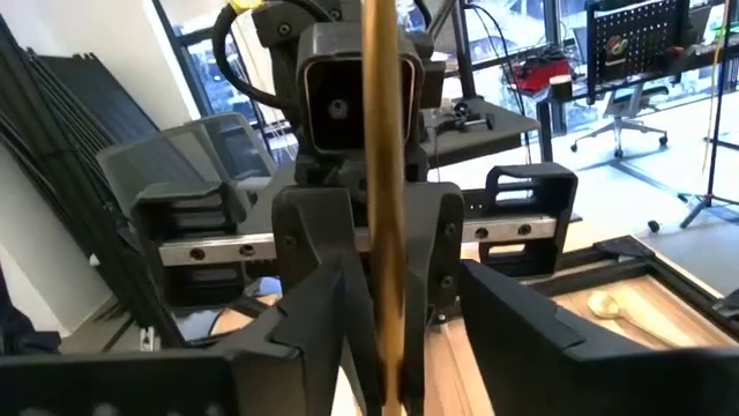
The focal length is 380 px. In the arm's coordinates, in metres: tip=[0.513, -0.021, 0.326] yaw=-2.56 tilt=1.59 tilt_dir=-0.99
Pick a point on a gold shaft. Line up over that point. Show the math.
Gold shaft: at (383, 173)
Spot straight below the gripper: (413, 271)
Gap right in the image ≈ -0.001 m
Gap up in the image ≈ -0.004 m
Image right, in the arm's axes = (cos(yaw), sin(yaw)) = (cos(-2.56), sin(-2.56)) = (-0.836, -0.549)
Image up, in the arm's axes = (-sin(yaw), cos(yaw)) = (0.549, -0.836)
Move = gap right * image right + gap up * image up = -0.001 * (-0.836, -0.549) + (-0.004) * (0.549, -0.836) = (-0.001, 0.004) m
Target = tip + move = (0.513, -0.021) + (-0.001, 0.004) = (0.512, -0.017) m
Distance to move = sqrt((-0.001)^2 + 0.004^2) = 0.004 m
Lined up already (within 0.02 m)? 0.004 < 0.02, so yes
